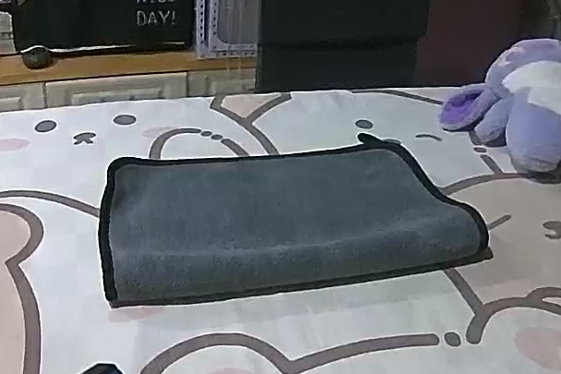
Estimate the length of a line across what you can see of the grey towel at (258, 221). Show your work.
Physical size ~ 30.2 cm
Opposite edges: (100, 234), (466, 205)
Apparent size = sqrt((466 - 100)**2 + (234 - 205)**2) = 367 px
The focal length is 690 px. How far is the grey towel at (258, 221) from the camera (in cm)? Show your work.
Distance = focal length * physical size / apparent size = 690 * 30.2 / 367 = 56.8 cm
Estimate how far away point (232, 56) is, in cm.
227.6
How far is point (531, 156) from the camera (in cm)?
67.5
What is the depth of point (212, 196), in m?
0.585
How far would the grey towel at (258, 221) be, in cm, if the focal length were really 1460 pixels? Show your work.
Distance = focal length * physical size / apparent size = 1460 * 30.2 / 367 = 120.1 cm
